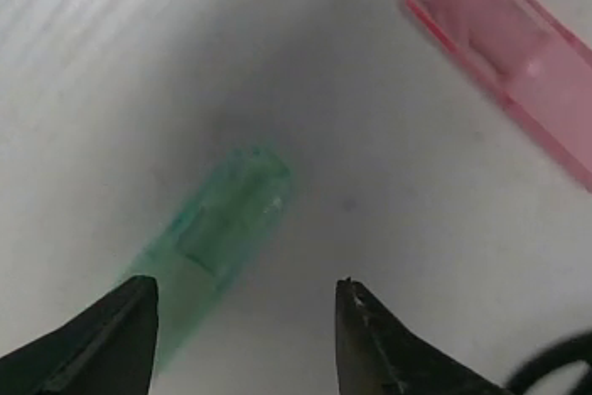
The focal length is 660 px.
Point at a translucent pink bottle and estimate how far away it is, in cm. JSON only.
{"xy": [533, 86], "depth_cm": 17.3}
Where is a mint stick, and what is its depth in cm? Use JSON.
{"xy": [216, 235], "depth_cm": 19.6}
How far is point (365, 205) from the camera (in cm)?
19.5
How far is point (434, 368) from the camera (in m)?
0.092
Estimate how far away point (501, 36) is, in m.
0.166
